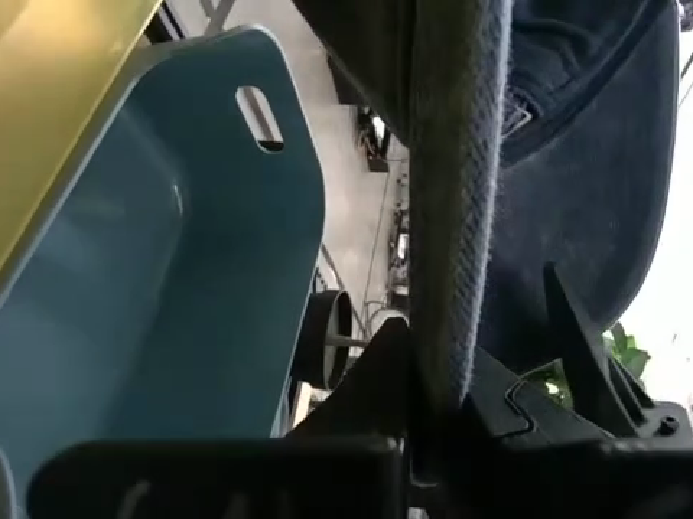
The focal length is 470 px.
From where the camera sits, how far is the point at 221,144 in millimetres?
367

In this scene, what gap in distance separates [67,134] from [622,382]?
246 millimetres

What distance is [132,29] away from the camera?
23.8 centimetres

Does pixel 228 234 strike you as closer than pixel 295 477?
No

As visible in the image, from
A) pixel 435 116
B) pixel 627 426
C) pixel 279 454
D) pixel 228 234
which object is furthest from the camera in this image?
pixel 228 234

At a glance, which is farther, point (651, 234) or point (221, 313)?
point (221, 313)

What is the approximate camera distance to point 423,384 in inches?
3.00

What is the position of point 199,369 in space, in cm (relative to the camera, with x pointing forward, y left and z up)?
(35.4, 10.8, -8.2)

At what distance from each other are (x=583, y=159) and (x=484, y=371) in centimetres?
12.1

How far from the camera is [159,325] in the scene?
1.224 feet

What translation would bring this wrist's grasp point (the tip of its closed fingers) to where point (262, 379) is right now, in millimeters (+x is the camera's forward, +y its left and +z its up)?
(240, 80, -68)

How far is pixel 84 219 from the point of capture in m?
0.306

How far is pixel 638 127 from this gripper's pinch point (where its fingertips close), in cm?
12.1

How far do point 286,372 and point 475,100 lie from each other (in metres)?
0.314

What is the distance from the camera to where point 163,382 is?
0.351 m

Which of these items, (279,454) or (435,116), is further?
(435,116)

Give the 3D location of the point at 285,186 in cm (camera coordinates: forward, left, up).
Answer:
(38.9, 5.0, 6.0)

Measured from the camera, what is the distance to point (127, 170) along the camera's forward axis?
33.6 cm

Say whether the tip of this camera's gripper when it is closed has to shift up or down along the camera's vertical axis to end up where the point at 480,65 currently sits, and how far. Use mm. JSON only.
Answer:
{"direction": "up", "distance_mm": 46}

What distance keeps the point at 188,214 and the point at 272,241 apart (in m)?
0.076

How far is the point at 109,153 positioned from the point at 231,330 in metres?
0.150

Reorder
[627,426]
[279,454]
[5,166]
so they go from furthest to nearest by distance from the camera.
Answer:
[5,166], [627,426], [279,454]

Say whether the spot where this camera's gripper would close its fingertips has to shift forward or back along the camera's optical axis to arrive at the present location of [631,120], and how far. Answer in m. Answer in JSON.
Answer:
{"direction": "forward", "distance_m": 0.051}

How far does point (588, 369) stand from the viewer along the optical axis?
0.153 m

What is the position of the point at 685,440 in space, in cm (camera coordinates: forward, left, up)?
(3.4, -2.6, -1.4)

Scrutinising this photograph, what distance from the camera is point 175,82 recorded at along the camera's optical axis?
1.025ft

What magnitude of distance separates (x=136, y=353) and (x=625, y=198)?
0.339 meters
